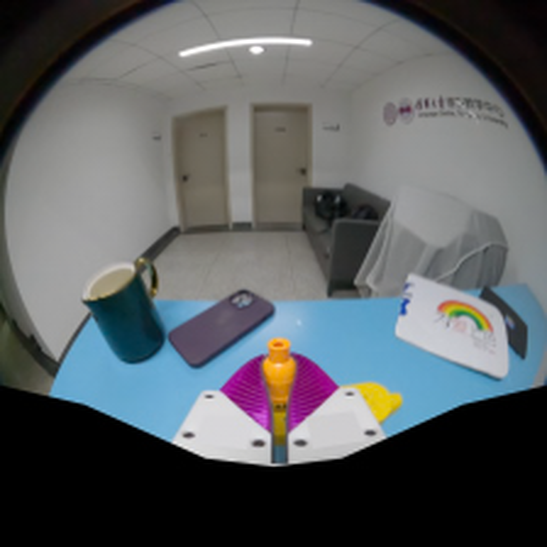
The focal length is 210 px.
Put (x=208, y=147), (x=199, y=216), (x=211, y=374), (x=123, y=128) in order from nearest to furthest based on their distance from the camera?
(x=211, y=374)
(x=123, y=128)
(x=208, y=147)
(x=199, y=216)

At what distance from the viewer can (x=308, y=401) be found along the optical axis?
0.301ft

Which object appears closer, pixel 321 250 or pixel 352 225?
pixel 352 225

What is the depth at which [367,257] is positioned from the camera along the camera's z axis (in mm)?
1230

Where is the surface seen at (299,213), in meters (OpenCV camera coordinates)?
(0.423, -0.994, 3.485)

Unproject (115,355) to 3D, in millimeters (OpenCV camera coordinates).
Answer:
(-221, 115, 219)

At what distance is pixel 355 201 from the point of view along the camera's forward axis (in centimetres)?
258.2

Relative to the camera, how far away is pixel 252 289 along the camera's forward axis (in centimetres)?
195.1

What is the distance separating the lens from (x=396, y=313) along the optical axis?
327 mm

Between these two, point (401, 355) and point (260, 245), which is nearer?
point (401, 355)

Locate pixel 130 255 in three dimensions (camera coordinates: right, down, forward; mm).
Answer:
(-1740, -215, 2166)

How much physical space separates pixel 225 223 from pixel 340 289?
2.416 m

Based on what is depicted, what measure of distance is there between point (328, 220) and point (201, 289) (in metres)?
1.603

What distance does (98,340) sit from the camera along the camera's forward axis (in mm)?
251

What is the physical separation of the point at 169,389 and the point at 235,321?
139mm

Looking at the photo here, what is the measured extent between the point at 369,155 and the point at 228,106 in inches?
87.12

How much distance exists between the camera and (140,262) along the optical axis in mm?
275

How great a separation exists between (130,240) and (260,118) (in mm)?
2578

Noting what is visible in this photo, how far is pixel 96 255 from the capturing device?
4.980 ft

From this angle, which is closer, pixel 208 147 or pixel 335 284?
pixel 335 284

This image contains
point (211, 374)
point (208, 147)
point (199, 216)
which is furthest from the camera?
point (199, 216)

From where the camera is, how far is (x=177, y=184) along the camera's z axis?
9.950ft

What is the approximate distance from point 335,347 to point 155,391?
0.805ft
